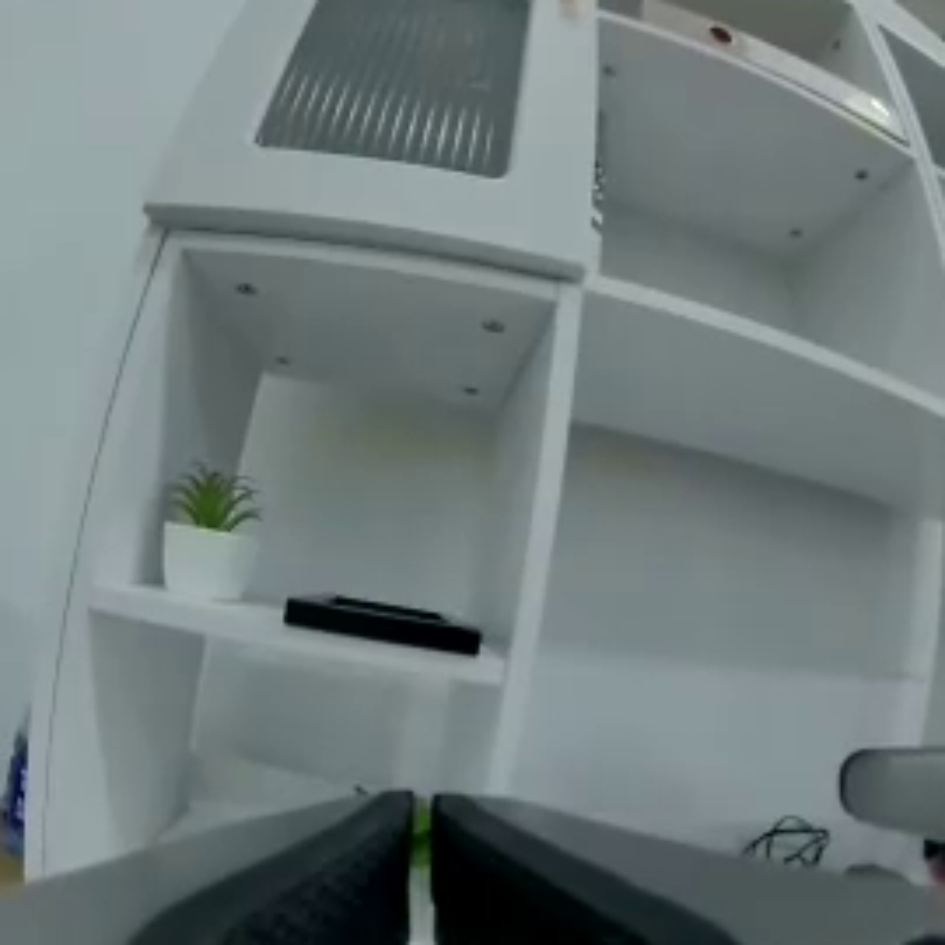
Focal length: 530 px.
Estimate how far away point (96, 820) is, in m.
0.318
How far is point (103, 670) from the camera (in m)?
0.315
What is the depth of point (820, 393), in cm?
37.4
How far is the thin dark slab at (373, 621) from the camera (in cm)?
29.9
